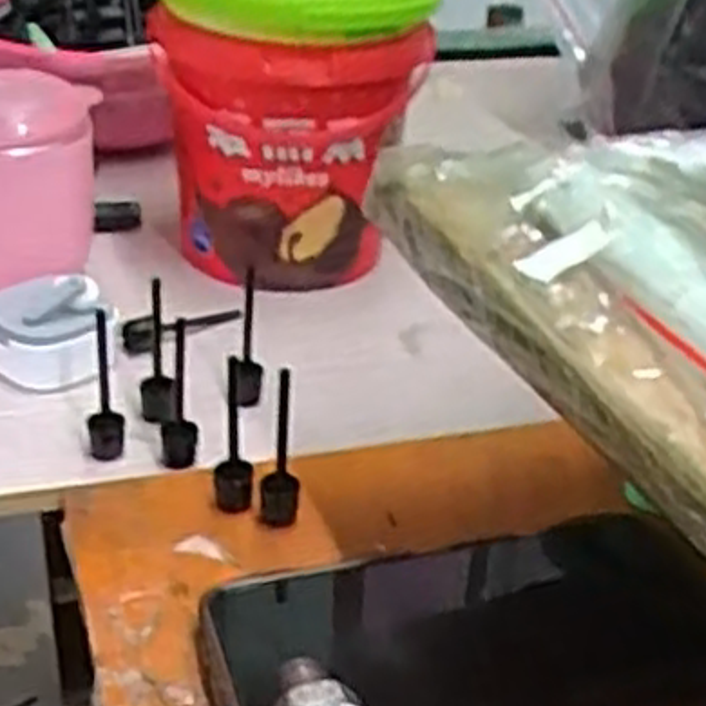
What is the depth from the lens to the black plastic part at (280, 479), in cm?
42.7
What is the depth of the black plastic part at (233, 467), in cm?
43.5
